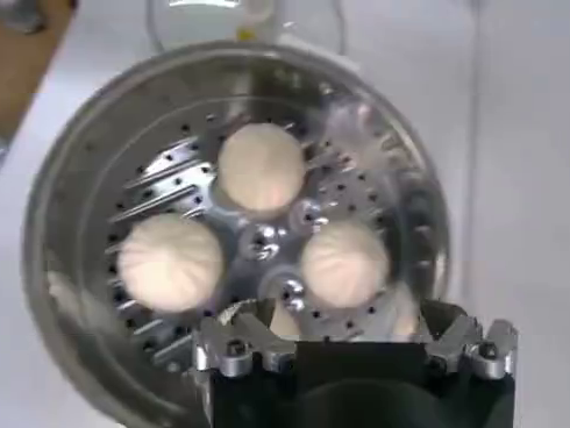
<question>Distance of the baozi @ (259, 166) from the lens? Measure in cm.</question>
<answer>Around 32.5 centimetres.</answer>
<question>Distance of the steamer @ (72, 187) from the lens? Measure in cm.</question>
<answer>Around 27.9 centimetres.</answer>
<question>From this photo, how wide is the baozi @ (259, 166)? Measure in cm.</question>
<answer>Around 7.6 centimetres.</answer>
